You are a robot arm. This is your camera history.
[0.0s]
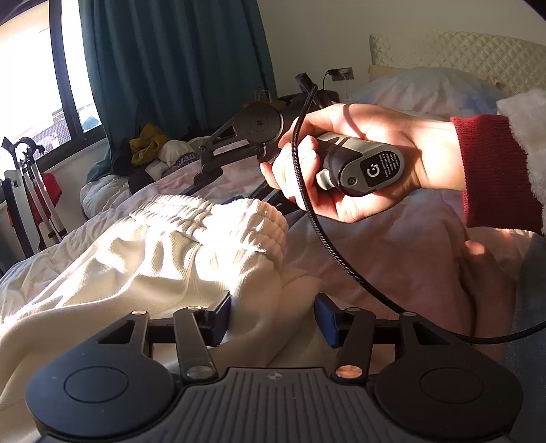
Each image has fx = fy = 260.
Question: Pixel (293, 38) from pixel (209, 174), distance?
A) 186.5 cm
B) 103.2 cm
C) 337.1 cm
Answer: A) 186.5 cm

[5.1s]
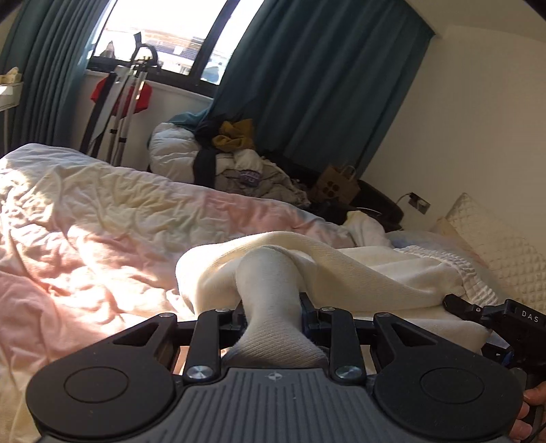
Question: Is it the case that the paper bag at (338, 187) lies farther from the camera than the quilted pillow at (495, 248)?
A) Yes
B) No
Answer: A) Yes

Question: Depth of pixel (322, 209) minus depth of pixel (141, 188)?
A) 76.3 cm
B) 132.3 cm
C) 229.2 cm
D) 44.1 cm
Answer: A) 76.3 cm

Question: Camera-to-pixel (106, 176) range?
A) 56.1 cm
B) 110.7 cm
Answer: A) 56.1 cm

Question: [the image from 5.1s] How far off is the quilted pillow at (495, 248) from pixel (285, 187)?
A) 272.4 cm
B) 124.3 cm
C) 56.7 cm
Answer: B) 124.3 cm

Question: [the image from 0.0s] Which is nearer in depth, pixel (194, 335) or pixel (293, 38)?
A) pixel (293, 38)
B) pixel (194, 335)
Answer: B) pixel (194, 335)

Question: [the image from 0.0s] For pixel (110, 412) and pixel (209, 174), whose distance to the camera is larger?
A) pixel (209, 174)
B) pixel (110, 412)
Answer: A) pixel (209, 174)

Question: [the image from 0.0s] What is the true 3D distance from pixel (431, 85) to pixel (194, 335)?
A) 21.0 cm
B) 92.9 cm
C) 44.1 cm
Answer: B) 92.9 cm

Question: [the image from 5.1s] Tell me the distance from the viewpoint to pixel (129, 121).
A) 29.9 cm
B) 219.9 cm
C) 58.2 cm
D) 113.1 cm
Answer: D) 113.1 cm

